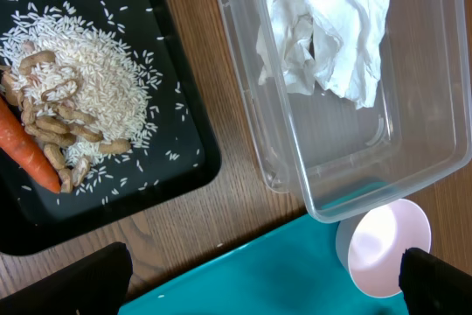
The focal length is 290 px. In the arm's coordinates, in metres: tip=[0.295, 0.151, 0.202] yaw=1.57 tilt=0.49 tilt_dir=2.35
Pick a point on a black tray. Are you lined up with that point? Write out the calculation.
Black tray: pixel (31, 223)
Going straight down, the gripper lands at: (193, 167)
Gap right in the picture ≈ -0.141 m
Gap up in the picture ≈ -0.044 m
Picture right, in the arm's axes = (cos(yaw), sin(yaw)) = (cos(1.57), sin(1.57)) = (0.001, 1.000)
Picture up, in the arm's axes = (-sin(yaw), cos(yaw)) = (-1.000, 0.001)
Move = gap right * picture right + gap up * picture up = -0.141 * (0.001, 1.000) + (-0.044) * (-1.000, 0.001) = (0.044, -0.141) m
New position = tip + move = (0.295, 0.151) + (0.044, -0.141) = (0.339, 0.010) m
Distance to move = sqrt(0.044^2 + (-0.141)^2) = 0.148 m
Lined up (within 0.02 m)? 0.148 >= 0.02, so no
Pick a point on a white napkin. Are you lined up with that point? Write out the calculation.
White napkin: pixel (338, 23)
Going straight down, the gripper lands at: (193, 167)
Gap right in the picture ≈ 0.117 m
Gap up in the picture ≈ 0.132 m
Picture right, in the arm's axes = (cos(yaw), sin(yaw)) = (cos(1.57), sin(1.57)) = (0.001, 1.000)
Picture up, in the arm's axes = (-sin(yaw), cos(yaw)) = (-1.000, 0.001)
Move = gap right * picture right + gap up * picture up = 0.117 * (0.001, 1.000) + 0.132 * (-1.000, 0.001) = (-0.132, 0.117) m
New position = tip + move = (0.295, 0.151) + (-0.132, 0.117) = (0.163, 0.268) m
Distance to move = sqrt((-0.132)^2 + 0.117^2) = 0.176 m
Lined up (within 0.02 m)? 0.176 >= 0.02, so no
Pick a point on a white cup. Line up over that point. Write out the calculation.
White cup: pixel (389, 230)
Going straight down, the gripper lands at: (193, 167)
Gap right in the picture ≈ 0.247 m
Gap up in the picture ≈ -0.094 m
Picture right, in the arm's axes = (cos(yaw), sin(yaw)) = (cos(1.57), sin(1.57)) = (0.001, 1.000)
Picture up, in the arm's axes = (-sin(yaw), cos(yaw)) = (-1.000, 0.001)
Move = gap right * picture right + gap up * picture up = 0.247 * (0.001, 1.000) + (-0.094) * (-1.000, 0.001) = (0.094, 0.247) m
New position = tip + move = (0.295, 0.151) + (0.094, 0.247) = (0.389, 0.398) m
Distance to move = sqrt(0.094^2 + 0.247^2) = 0.264 m
Lined up to begin with (within 0.02 m)? 0.264 >= 0.02, so no
